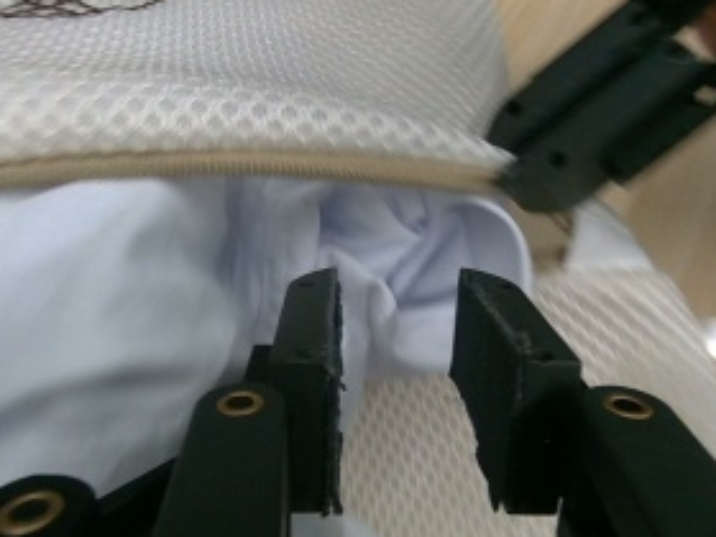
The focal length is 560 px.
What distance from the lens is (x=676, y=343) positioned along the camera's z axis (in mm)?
133

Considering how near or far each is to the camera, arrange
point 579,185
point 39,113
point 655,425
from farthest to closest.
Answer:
1. point 579,185
2. point 39,113
3. point 655,425

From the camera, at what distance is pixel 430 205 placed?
0.120 m

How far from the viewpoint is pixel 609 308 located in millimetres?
133

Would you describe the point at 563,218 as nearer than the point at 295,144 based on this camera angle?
No

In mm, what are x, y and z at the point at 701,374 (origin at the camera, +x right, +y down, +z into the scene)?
(83, 26, 134)

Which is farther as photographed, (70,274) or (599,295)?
(599,295)

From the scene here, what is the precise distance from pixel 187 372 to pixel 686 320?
0.383 ft

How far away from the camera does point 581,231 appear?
13.6 cm

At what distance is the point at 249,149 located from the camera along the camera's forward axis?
0.104m

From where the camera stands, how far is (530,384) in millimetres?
73

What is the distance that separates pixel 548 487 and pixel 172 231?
7.1 cm

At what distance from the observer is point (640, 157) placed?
0.117m

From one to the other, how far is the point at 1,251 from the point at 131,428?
0.032 metres

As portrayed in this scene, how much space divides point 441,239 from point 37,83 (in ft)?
0.279

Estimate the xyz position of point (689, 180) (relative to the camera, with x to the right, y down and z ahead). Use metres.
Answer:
(0.138, -0.037, 0.232)

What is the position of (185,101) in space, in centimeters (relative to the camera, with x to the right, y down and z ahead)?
(-3.2, -3.1, 10.4)

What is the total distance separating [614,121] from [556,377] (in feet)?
0.213

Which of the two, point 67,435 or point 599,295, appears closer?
point 67,435

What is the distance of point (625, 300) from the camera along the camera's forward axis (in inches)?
5.26

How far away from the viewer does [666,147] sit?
0.377ft

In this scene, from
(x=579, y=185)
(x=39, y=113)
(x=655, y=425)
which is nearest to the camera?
(x=655, y=425)

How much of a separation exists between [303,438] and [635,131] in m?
0.093
